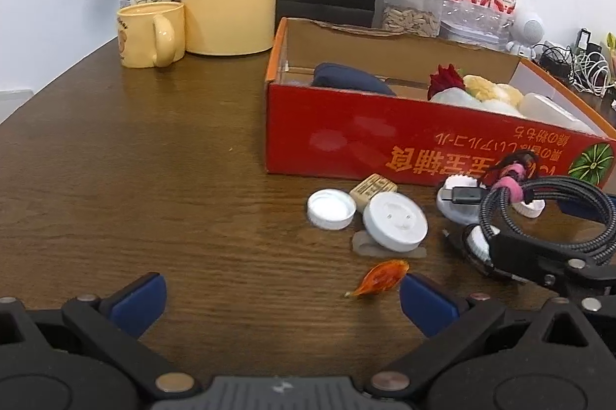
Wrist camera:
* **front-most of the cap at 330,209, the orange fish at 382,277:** The orange fish.
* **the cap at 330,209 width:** 3.2 cm.
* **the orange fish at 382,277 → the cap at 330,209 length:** 6.0 cm.
